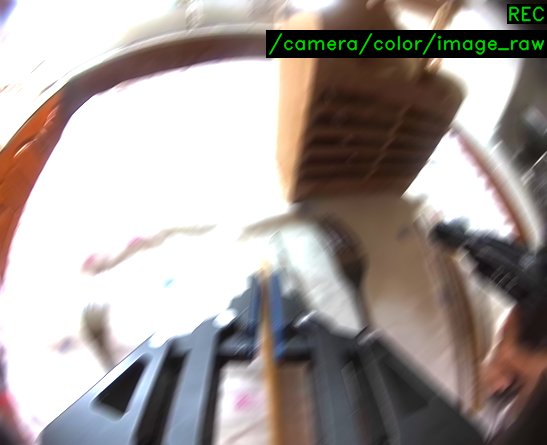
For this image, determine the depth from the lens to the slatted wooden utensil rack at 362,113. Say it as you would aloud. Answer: one hundred two millimetres
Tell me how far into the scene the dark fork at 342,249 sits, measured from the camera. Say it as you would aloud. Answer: one hundred thirty-four millimetres
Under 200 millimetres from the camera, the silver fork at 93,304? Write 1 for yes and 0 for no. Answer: 1
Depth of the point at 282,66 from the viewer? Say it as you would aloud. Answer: one hundred twelve millimetres
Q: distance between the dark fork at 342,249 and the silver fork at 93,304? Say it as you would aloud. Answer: one hundred seventy-eight millimetres
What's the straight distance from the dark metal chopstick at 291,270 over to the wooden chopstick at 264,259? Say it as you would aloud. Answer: nineteen millimetres
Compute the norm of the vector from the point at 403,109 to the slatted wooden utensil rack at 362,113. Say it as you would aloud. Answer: thirty-four millimetres
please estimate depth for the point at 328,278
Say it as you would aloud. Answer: one hundred thirty-five millimetres
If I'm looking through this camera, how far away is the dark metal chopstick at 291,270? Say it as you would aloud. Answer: one hundred thirty-six millimetres
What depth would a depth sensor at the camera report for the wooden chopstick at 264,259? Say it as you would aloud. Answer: one hundred thirty-seven millimetres
